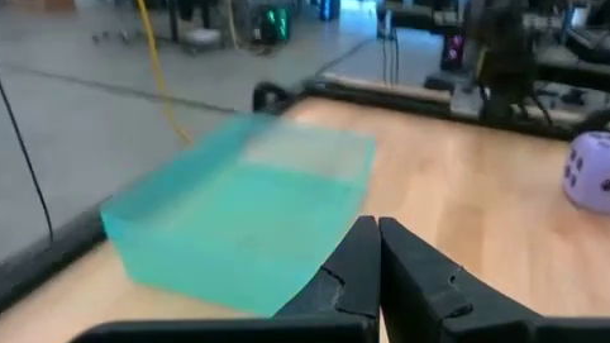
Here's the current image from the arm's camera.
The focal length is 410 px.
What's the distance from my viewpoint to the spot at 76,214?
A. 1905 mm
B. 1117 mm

A

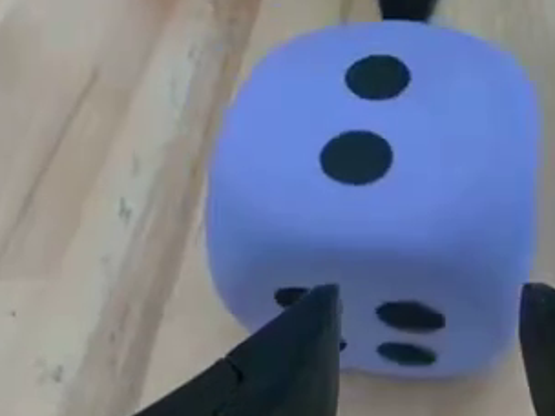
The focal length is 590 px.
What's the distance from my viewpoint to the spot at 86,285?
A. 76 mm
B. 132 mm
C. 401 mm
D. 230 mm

D

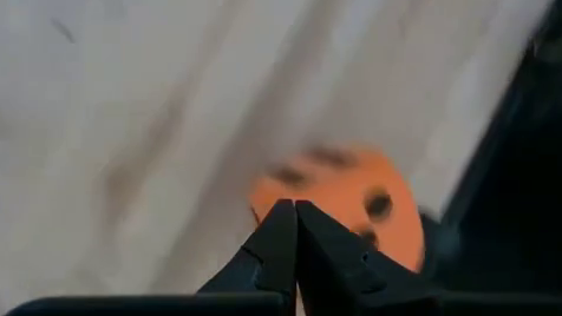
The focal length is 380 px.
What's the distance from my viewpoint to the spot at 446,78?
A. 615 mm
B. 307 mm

B

